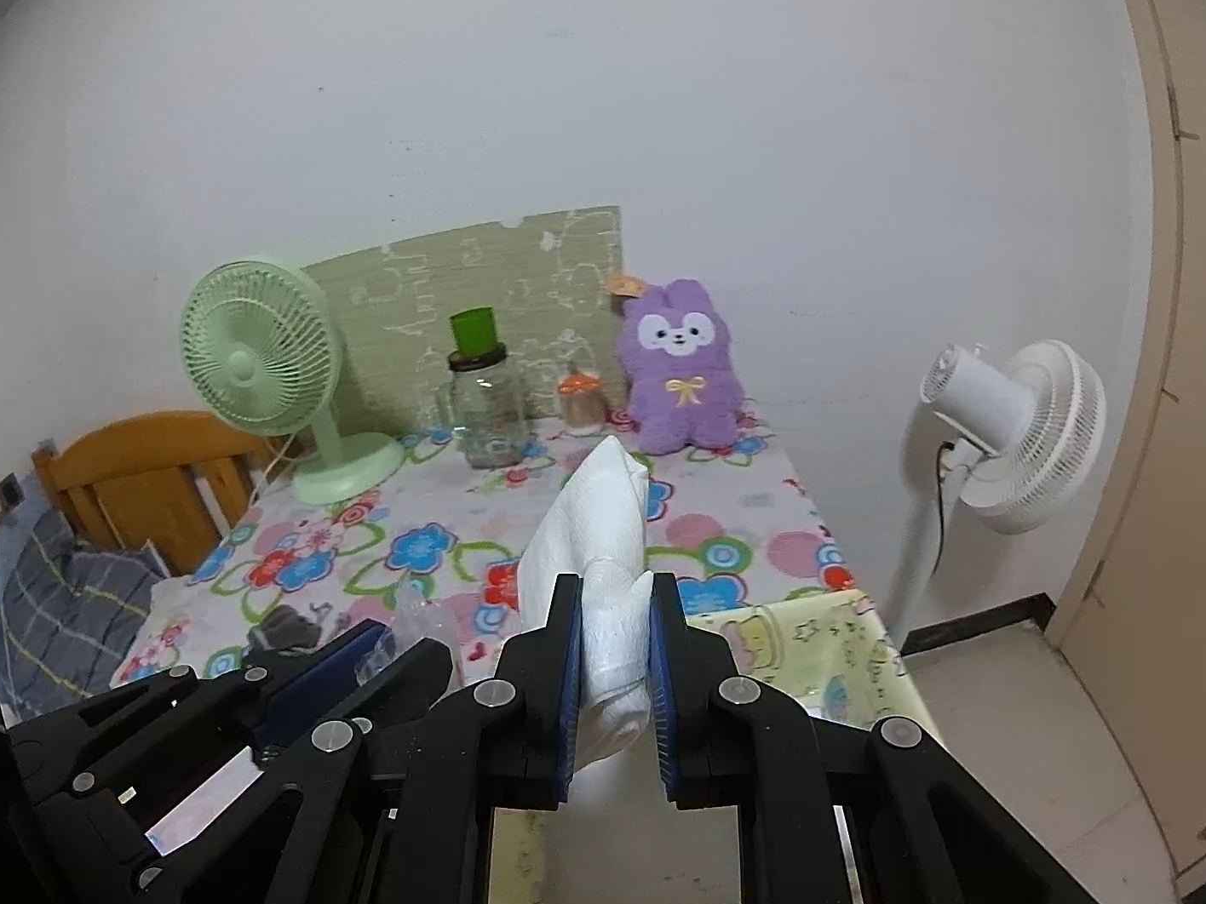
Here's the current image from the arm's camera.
**Question:** If the green desk fan near (259, 329) is dragged toward the purple plush bunny, which side of the green desk fan near (259, 329) trails, left or right?
**Answer:** left

**Question:** Would you be wrong to say the white floor fan near (1030, 418) is in neither the centre nor the left of the picture?
**Answer:** no

